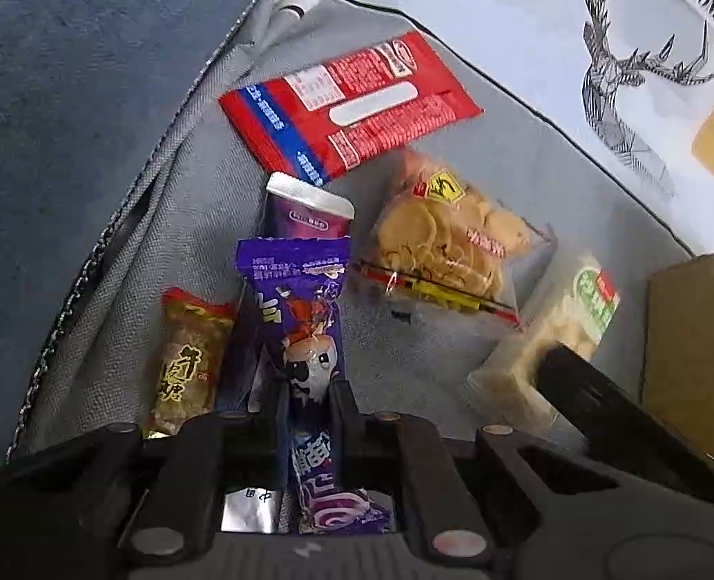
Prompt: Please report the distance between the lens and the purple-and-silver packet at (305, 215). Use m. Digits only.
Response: 0.21

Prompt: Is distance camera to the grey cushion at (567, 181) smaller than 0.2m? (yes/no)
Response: no

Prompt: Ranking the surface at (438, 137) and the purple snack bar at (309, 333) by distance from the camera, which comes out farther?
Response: surface at (438, 137)

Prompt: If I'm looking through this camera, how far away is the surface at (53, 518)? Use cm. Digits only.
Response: 6

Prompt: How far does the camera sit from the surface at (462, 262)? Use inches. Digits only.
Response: 7

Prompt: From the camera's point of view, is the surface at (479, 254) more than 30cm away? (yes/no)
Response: no

